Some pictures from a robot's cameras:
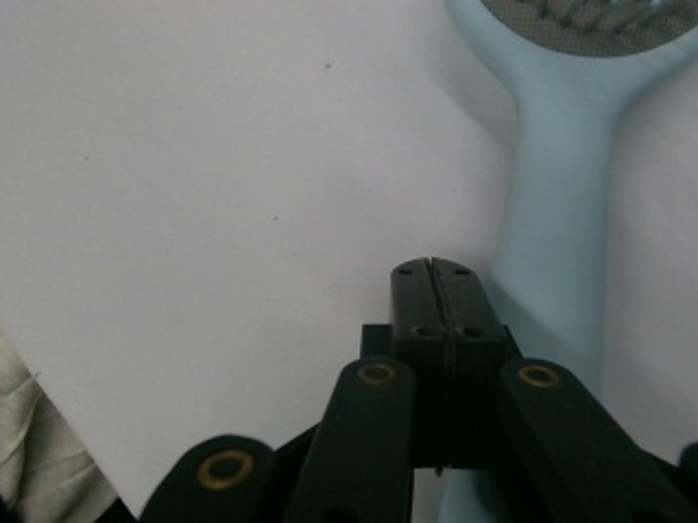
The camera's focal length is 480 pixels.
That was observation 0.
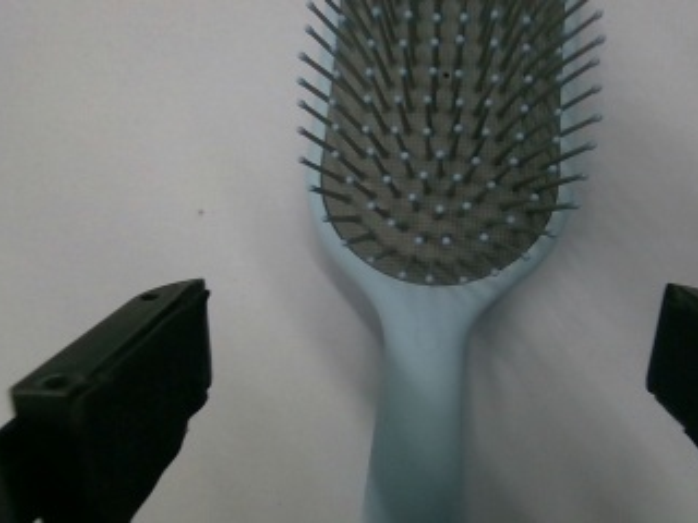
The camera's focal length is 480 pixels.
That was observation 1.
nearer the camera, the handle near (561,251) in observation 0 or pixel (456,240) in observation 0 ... the handle near (561,251) in observation 0
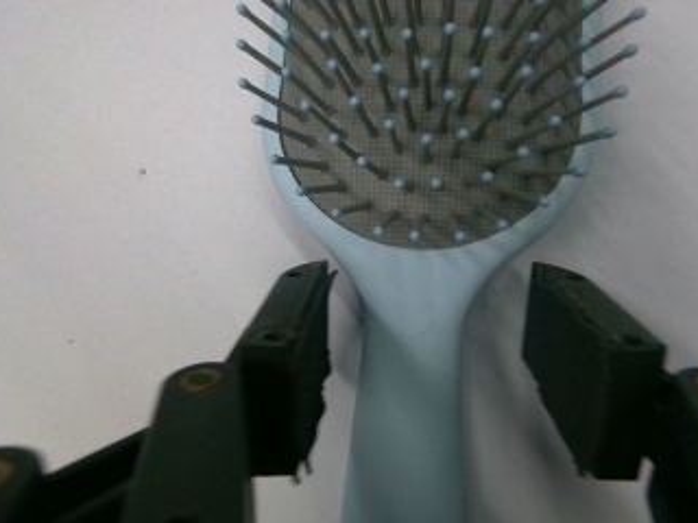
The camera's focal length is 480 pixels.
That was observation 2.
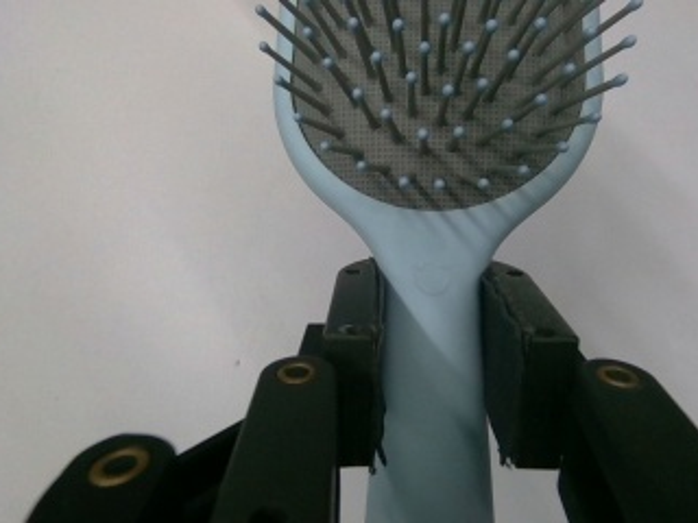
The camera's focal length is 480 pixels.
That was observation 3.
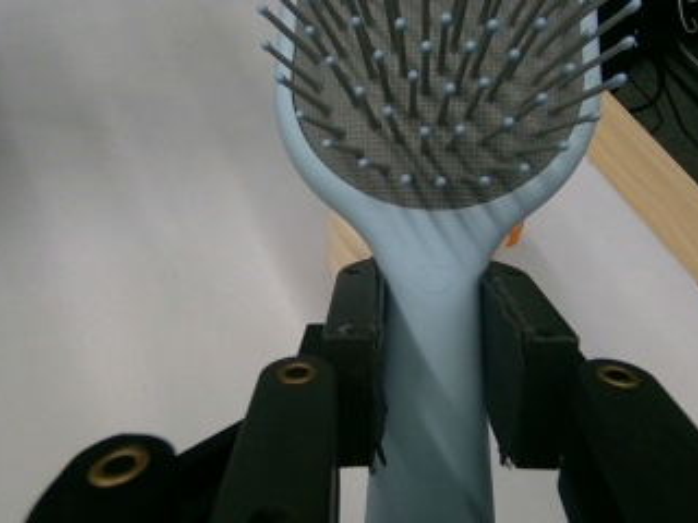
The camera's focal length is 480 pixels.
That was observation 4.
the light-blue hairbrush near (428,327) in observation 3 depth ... 9.1 centimetres
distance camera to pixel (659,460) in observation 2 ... 6.0 centimetres
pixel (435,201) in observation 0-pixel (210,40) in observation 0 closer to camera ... pixel (435,201) in observation 0
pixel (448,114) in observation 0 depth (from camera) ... 12.5 centimetres
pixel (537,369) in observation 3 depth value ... 7.0 centimetres
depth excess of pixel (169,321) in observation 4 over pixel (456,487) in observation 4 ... 22.8 centimetres
